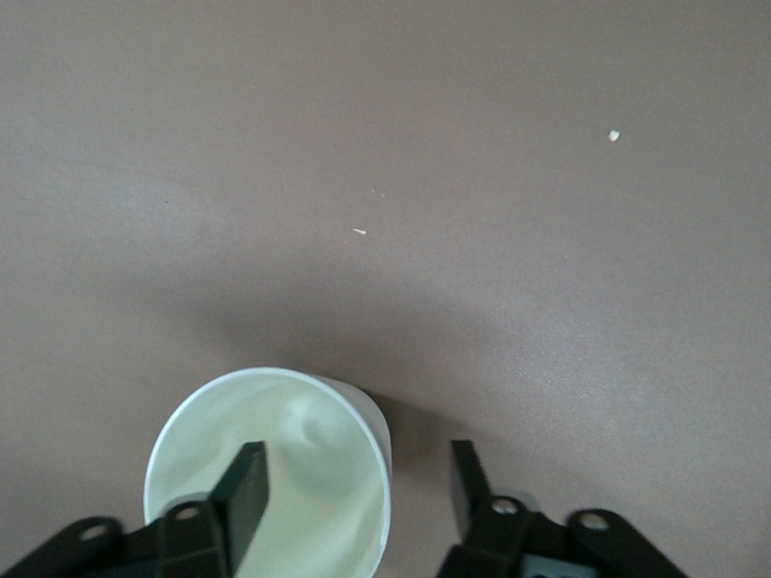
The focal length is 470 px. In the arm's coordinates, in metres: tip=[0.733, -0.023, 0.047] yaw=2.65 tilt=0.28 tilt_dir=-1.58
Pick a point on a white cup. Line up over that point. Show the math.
White cup: at (325, 524)
Going straight down, the gripper lands at: (376, 438)
Error right in the picture ≈ -0.018 m
Error up in the picture ≈ -0.031 m
Picture right, in the arm's axes = (cos(yaw), sin(yaw)) = (cos(2.65), sin(2.65)) = (-0.882, 0.472)
Picture up, in the arm's axes = (-sin(yaw), cos(yaw)) = (-0.472, -0.882)
Move = error right × picture right + error up × picture up = -0.018 × (-0.882, 0.472) + (-0.031) × (-0.472, -0.882) = (0.031, 0.019) m
New position = tip + move = (0.733, -0.023) + (0.031, 0.019) = (0.764, -0.004) m
Distance to move = √(0.031² + 0.019²) = 0.036 m
Lined up before the move (within 0.02 m)? 0.036 ≥ 0.02, so no
